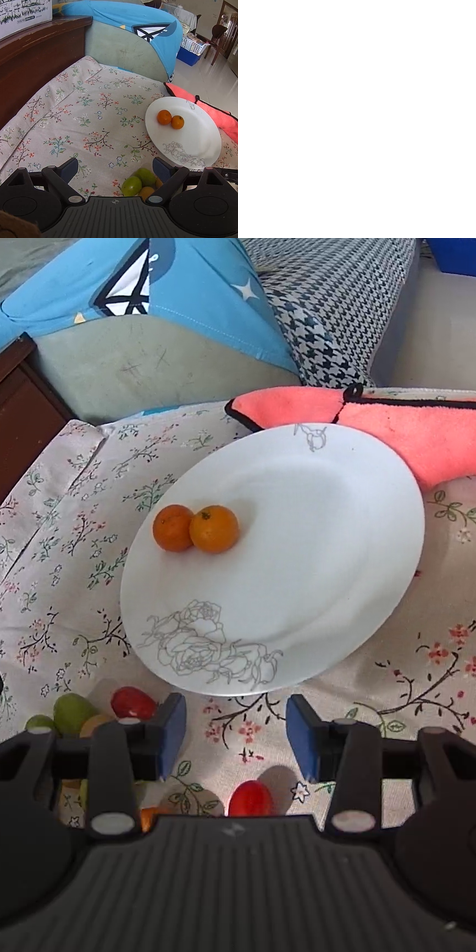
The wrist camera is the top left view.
Find the distance between the dark wooden cabinet at <15, 66> and the camera.
Answer:
7.5 inches
Find the depth of the spot at pixel <45, 39>.
Answer:
8.9 inches
Does the spot at pixel <94, 51> appear closer to the camera than the spot at pixel <114, 34> in this picture? Yes or no?
Answer:
no
how far is it the dark wooden cabinet at <15, 66> to the spot at pixel <31, 34>
Answer:
2.7 inches
Which is farther from the spot the photo was taken from, the spot at pixel <205, 101> or the spot at pixel <31, 34>?
Answer:
the spot at pixel <205, 101>
The spot at pixel <86, 72> further away than the spot at pixel <48, 78>? Yes or no?
Answer:
yes
distance the spot at pixel <48, 78> and the spot at pixel <114, 34>
Answer:
9.7 inches
